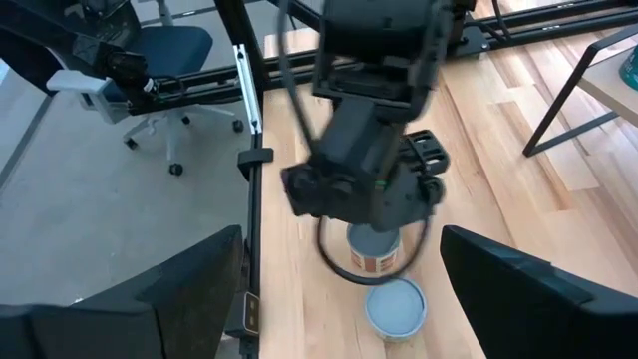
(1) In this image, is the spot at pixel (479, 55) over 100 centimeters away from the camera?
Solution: No.
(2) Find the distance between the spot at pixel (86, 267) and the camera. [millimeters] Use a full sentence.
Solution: Looking through the camera, the spot at pixel (86, 267) is about 1470 millimeters away.
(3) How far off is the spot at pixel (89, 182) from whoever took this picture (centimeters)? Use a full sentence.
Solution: Along the camera's viewing axis, the spot at pixel (89, 182) is 175.8 centimeters out.
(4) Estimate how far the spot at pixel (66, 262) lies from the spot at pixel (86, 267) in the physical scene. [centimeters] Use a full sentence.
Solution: The 3D distance between the spot at pixel (86, 267) and the spot at pixel (66, 262) comes to 12.1 centimeters.
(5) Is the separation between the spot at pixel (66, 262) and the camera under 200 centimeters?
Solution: Yes.
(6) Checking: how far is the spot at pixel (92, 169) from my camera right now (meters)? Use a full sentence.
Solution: The spot at pixel (92, 169) lies at roughly 1.810 meters from the camera.
